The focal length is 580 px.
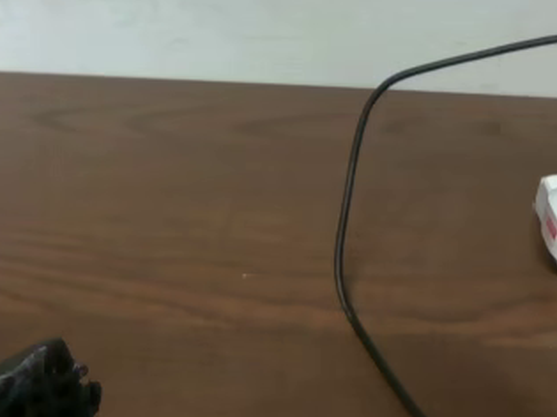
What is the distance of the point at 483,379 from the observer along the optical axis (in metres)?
0.287

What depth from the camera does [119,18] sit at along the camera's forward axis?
61.8 cm

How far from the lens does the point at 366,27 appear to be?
0.575m

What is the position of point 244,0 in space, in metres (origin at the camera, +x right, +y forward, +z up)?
(-0.033, 0.583, 0.212)

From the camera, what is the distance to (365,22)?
0.571 meters

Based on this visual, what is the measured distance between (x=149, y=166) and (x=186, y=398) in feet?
0.753

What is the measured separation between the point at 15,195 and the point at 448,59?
412 mm

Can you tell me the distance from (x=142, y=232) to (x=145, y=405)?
14.1 centimetres

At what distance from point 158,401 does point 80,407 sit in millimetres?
204

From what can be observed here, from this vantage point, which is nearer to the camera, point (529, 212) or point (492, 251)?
point (492, 251)

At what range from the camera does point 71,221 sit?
415 millimetres

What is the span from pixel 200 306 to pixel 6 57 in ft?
1.545

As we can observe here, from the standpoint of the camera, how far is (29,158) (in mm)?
496

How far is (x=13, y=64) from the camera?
0.669m

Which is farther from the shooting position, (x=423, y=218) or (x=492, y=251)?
(x=423, y=218)

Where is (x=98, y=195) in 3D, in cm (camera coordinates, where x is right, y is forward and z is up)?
(-13.0, 44.1, 1.1)

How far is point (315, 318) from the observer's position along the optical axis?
1.071ft

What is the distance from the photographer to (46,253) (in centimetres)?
38.9

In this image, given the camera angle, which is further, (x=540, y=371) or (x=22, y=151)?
(x=22, y=151)

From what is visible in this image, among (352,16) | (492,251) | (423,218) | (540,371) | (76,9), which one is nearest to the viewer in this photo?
(540,371)

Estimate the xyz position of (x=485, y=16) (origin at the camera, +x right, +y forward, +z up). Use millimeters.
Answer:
(208, 545, 193)

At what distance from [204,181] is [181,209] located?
0.124 feet

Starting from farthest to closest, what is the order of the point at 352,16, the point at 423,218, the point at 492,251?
the point at 352,16 > the point at 423,218 > the point at 492,251
